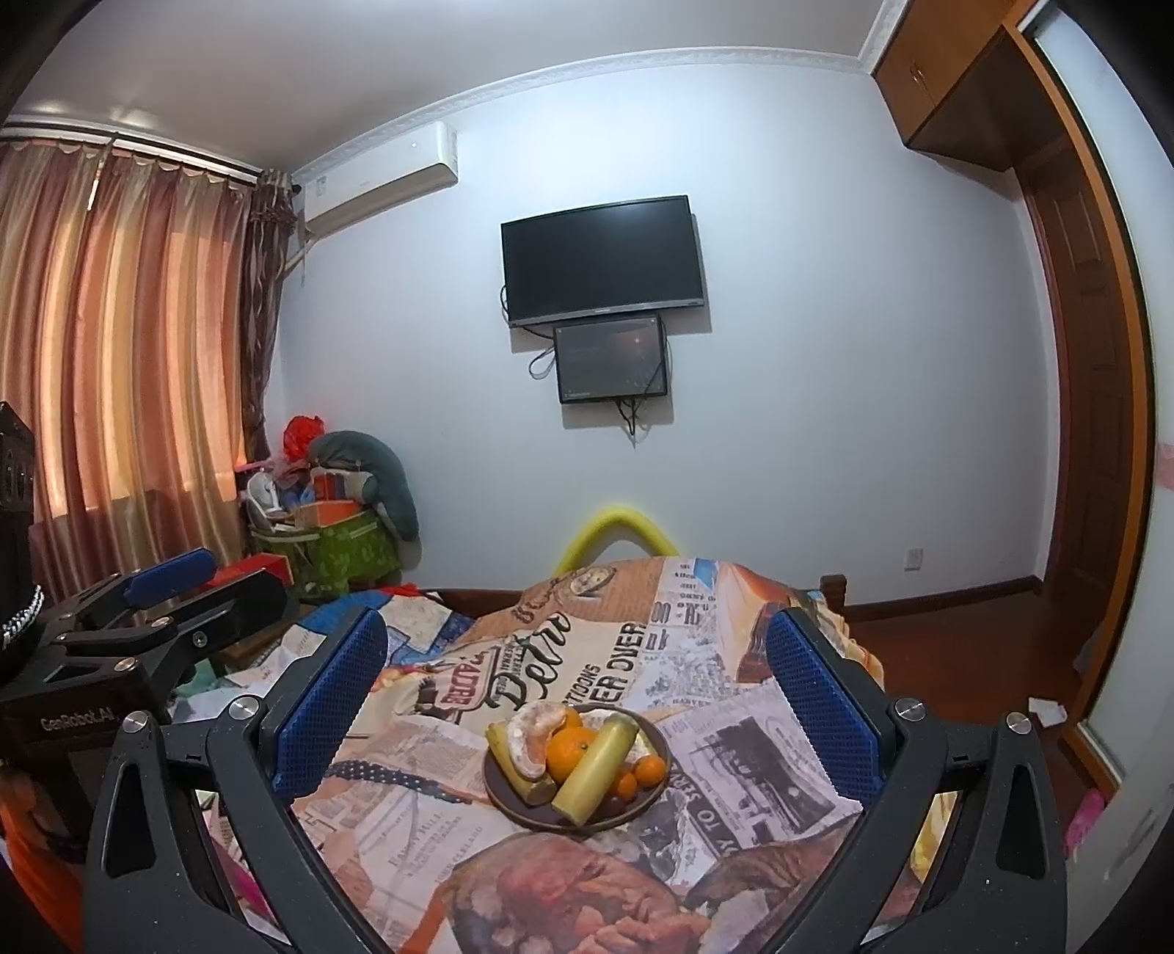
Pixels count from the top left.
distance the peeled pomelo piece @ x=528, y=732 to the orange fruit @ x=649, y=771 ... 5 inches.
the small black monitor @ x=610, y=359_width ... 15 inches.
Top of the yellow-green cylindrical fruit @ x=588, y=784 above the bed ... 3 inches.
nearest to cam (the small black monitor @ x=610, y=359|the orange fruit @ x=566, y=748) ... The orange fruit.
